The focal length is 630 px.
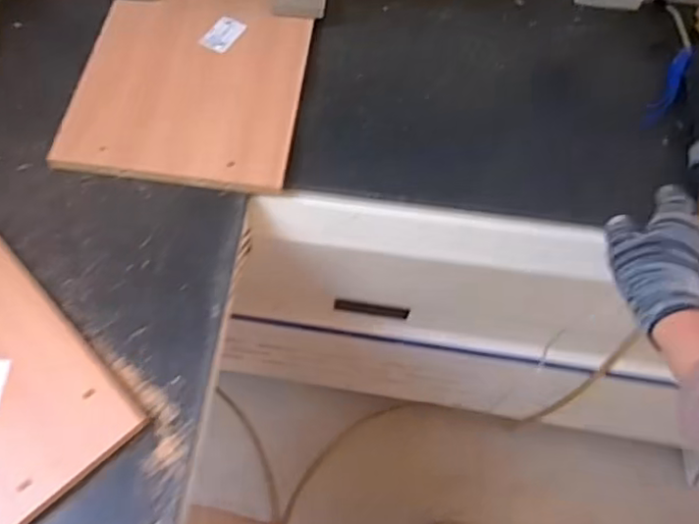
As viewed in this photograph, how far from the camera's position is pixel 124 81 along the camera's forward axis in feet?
2.620

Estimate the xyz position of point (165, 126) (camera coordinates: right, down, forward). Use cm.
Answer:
(-23.4, -17.2, 76.7)

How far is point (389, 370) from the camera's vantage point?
1.238 meters

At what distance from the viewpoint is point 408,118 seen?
2.779ft

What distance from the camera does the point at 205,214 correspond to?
721 millimetres

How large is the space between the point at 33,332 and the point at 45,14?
1.644 ft

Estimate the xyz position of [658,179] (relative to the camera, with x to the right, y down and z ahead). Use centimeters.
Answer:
(36.0, -10.0, 82.8)

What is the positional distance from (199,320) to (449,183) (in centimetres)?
35.3

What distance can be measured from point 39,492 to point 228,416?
86.2 centimetres

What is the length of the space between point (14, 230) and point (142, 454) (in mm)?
306

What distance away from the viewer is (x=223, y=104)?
2.593ft

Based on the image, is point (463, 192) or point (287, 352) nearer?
point (463, 192)

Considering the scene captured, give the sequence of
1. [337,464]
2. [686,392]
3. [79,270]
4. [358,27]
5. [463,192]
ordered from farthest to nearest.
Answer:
[337,464] > [358,27] > [463,192] > [79,270] > [686,392]

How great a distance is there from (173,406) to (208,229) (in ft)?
0.684

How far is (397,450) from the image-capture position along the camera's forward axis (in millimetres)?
1429

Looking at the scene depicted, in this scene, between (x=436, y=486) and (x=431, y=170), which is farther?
(x=436, y=486)

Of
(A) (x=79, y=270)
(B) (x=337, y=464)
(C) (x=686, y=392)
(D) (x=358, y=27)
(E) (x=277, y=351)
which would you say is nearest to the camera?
(C) (x=686, y=392)

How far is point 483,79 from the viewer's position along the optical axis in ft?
2.926

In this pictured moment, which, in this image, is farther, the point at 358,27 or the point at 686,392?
the point at 358,27

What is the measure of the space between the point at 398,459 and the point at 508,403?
0.302m

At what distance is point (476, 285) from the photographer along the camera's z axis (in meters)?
0.956

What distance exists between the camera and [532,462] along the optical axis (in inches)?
63.00

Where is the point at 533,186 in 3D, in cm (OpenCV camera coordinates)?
(21.1, -9.1, 79.9)
